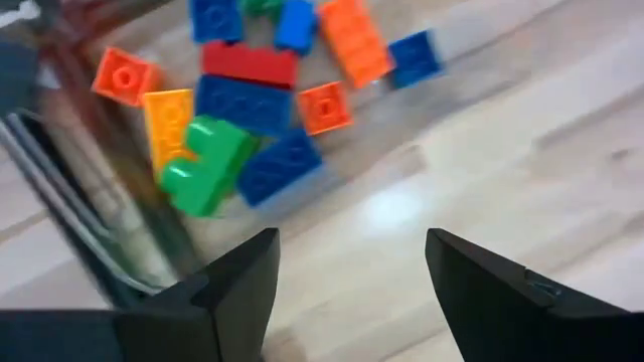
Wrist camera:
Query: If a box is put right beside the block at pixel (128, 76) on its left-hand side in the picture, is it horizontally closer to the orange brick at pixel (323, 100) than the block at pixel (128, 76) is?
Result: no
Query: If the block at pixel (128, 76) is handed over to where the orange brick at pixel (323, 100) sits, which way does it travel in the image, left or right?
Result: right
Query: If a scanner read this picture from top to bottom, which of the blue brick at pixel (289, 159) or the block at pixel (128, 76) would get scanned first?
Result: the block
